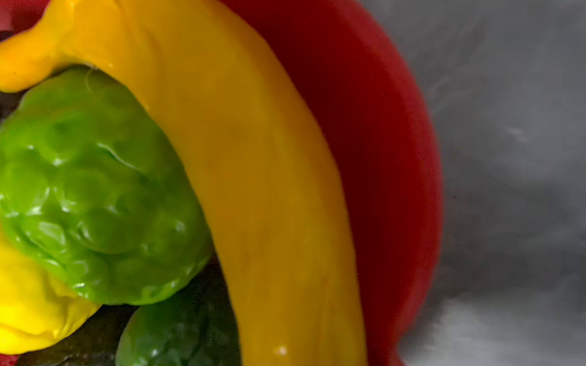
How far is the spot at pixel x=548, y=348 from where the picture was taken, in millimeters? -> I'd say 124 mm.
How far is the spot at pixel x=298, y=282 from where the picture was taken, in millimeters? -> I'd say 66 mm.
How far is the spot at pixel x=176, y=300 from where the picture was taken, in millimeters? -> I'd say 98 mm.
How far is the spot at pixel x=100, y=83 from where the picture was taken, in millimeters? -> I'd say 84 mm.
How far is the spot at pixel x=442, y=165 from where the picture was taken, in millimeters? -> I'd say 119 mm.
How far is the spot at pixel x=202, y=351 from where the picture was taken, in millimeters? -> I'd say 93 mm.
